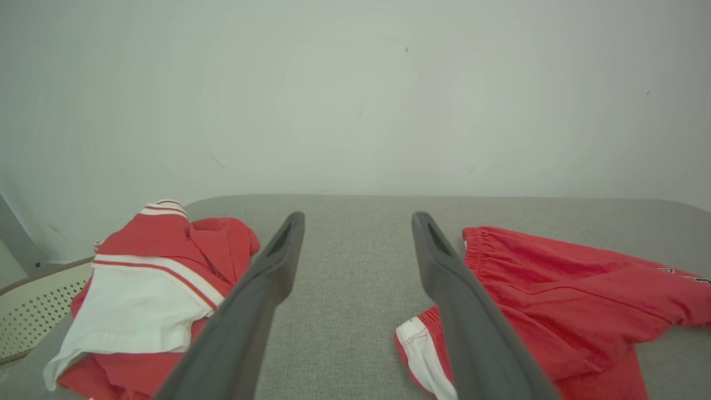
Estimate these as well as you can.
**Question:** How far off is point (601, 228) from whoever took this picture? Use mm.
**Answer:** approx. 387 millimetres

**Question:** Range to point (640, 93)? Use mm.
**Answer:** approx. 529 millimetres

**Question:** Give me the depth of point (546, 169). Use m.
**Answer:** approx. 0.605 metres

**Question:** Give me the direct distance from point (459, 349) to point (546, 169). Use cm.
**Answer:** approx. 69.8 centimetres

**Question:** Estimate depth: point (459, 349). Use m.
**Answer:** approx. 0.064 metres

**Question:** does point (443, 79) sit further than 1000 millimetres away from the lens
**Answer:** nope

